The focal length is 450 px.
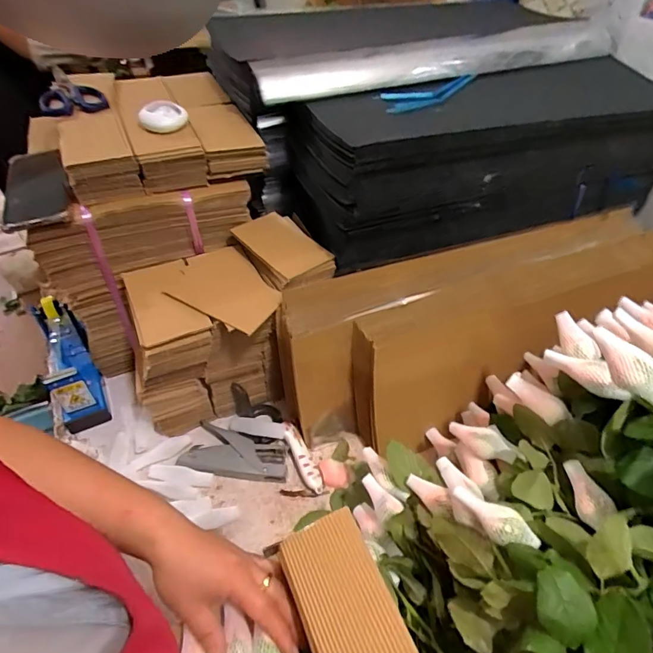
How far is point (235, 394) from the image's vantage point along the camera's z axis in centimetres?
65.9

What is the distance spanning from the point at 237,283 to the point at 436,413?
0.334m

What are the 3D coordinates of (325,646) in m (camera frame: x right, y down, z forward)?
(-0.001, 0.247, 0.346)

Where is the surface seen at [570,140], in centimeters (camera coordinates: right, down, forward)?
(33.1, -25.4, 61.2)

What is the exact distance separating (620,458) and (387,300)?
29.9cm

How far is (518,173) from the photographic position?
0.601m

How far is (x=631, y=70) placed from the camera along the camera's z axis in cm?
71.7

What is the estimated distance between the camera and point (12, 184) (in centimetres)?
63.0

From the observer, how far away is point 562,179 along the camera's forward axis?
647 mm

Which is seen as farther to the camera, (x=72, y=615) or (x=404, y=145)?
(x=404, y=145)

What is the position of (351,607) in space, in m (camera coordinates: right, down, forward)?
(0.020, 0.222, 0.356)

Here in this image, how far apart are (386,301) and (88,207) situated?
1.275 feet

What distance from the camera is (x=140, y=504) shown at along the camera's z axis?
1.274ft

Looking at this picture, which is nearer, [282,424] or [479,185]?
[479,185]

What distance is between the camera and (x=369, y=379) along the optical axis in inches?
23.55

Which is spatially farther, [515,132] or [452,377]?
[452,377]

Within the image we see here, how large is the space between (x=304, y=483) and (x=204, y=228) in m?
0.380

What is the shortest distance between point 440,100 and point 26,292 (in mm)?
1942

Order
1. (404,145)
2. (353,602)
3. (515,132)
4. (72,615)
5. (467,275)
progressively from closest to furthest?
1. (72,615)
2. (353,602)
3. (404,145)
4. (515,132)
5. (467,275)

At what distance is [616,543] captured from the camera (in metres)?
0.349

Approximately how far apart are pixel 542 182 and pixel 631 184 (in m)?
0.193

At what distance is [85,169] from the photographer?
20.28 inches

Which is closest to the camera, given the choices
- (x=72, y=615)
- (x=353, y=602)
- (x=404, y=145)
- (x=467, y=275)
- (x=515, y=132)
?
(x=72, y=615)
